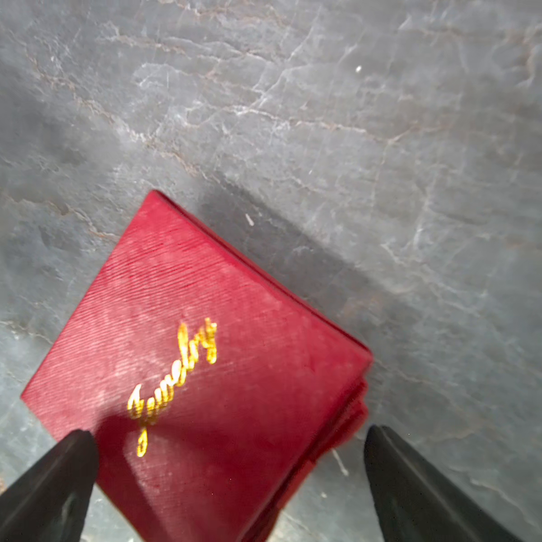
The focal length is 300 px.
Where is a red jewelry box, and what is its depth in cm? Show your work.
Position in the image: (209, 377)
Edge pixels: (76, 308), (303, 479)
Size in pixels = sqrt((303 - 76)^2 + (479 - 308)^2) = 284 px
Real size: about 8.6 cm
Depth = focal length * real size / size in pixels = 300 * 8.6 / 284 = 9.1 cm
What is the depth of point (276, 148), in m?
0.129
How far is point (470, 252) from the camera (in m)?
0.109
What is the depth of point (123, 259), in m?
0.100
